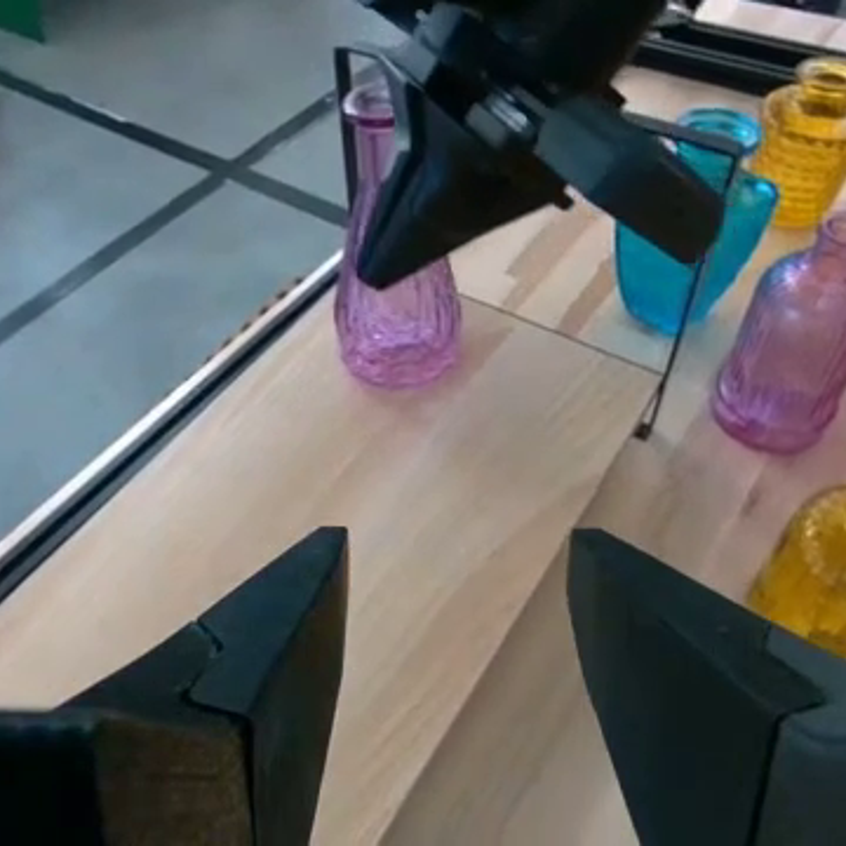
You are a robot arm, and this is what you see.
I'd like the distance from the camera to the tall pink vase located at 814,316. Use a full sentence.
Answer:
The depth at the tall pink vase located at 814,316 is 0.367 m.
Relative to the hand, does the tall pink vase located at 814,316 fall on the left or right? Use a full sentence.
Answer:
To line up with the tall pink vase located at 814,316, the gripper must shift right.
